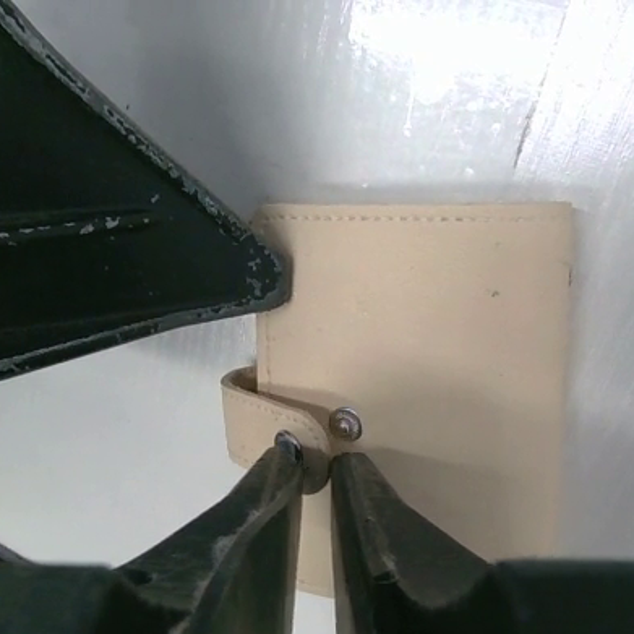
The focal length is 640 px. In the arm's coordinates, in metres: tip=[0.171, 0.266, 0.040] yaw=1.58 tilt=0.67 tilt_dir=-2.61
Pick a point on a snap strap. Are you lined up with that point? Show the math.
Snap strap: pixel (257, 425)
Where the gripper would land if lowered straight down: (337, 441)
Offset right in the picture ≈ -0.022 m
Offset up in the picture ≈ 0.002 m
Picture right, in the arm's axes = (cos(yaw), sin(yaw)) = (cos(1.58), sin(1.58)) = (-0.009, 1.000)
Picture up, in the arm's axes = (-sin(yaw), cos(yaw)) = (-1.000, -0.009)
Move = offset right × picture right + offset up × picture up = -0.022 × (-0.009, 1.000) + 0.002 × (-1.000, -0.009) = (-0.002, -0.022) m
New position = tip + move = (0.171, 0.266) + (-0.002, -0.022) = (0.169, 0.244) m
Distance to move = √((-0.002)² + (-0.022)²) = 0.022 m
Lined up (within 0.02 m)? 0.022 ≥ 0.02, so no
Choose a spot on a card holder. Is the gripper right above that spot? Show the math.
Card holder: pixel (435, 341)
Where the gripper would land if lowered straight down: (337, 441)
Offset right in the picture ≈ 0.023 m
Offset up in the picture ≈ 0.029 m
Picture right, in the arm's axes = (cos(yaw), sin(yaw)) = (cos(1.58), sin(1.58)) = (-0.009, 1.000)
Picture up, in the arm's axes = (-sin(yaw), cos(yaw)) = (-1.000, -0.009)
Move = offset right × picture right + offset up × picture up = 0.023 × (-0.009, 1.000) + 0.029 × (-1.000, -0.009) = (-0.029, 0.023) m
New position = tip + move = (0.171, 0.266) + (-0.029, 0.023) = (0.142, 0.289) m
Distance to move = √((-0.029)² + 0.023²) = 0.037 m
Lined up (within 0.02 m)? 0.037 ≥ 0.02, so no
